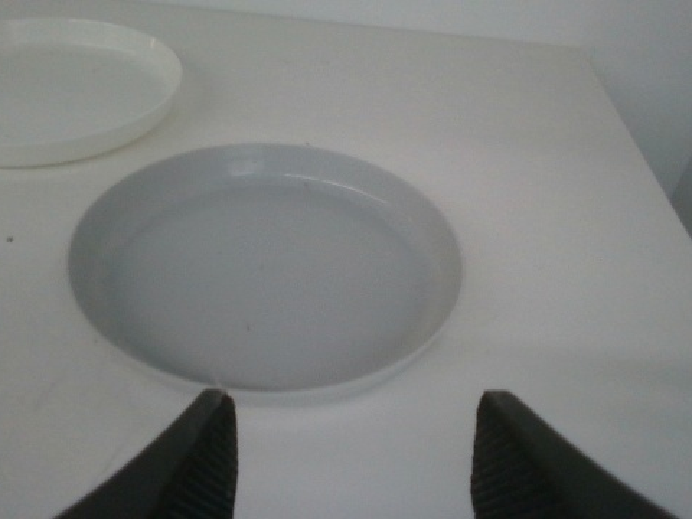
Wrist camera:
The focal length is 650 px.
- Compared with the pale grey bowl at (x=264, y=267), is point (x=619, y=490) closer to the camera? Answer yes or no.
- Yes.
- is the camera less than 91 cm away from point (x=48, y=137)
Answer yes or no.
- Yes.
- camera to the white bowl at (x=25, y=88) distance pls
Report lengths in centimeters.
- About 43.6 cm.
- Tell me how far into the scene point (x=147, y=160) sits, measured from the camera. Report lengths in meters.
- About 0.391 m.
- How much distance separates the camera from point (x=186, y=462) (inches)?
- About 3.4 in.
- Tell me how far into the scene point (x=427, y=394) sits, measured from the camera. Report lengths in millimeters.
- About 281 mm.
